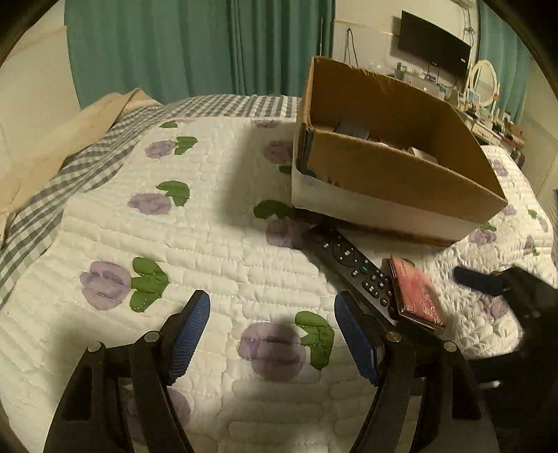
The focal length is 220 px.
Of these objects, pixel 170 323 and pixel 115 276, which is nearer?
pixel 170 323

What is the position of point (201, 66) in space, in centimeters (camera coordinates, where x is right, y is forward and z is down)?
(-49.8, 112.3, -124.1)

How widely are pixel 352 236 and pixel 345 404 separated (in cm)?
15.1

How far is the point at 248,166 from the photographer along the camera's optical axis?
0.781 ft

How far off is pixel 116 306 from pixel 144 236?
66 millimetres

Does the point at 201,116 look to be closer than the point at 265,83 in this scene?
Yes

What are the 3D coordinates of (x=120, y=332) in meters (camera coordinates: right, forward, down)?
(-0.104, 0.111, 0.065)

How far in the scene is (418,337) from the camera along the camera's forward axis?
0.419ft

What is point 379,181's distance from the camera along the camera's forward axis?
0.437 ft

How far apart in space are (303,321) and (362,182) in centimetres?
10.9

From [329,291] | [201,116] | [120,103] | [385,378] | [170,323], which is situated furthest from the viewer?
[120,103]

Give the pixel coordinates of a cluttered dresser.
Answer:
[488,115]

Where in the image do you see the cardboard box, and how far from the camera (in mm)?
(394,174), 124 mm

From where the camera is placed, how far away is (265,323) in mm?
143

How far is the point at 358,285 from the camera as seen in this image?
15.7cm

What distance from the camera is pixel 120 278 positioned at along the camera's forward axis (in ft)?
0.439

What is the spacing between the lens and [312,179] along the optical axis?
15.1cm

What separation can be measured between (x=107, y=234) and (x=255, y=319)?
0.143 meters

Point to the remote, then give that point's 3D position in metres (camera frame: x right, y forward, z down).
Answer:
(348,264), at (0.064, 0.167, 0.022)

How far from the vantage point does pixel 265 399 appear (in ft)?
0.358

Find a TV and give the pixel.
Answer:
[434,45]
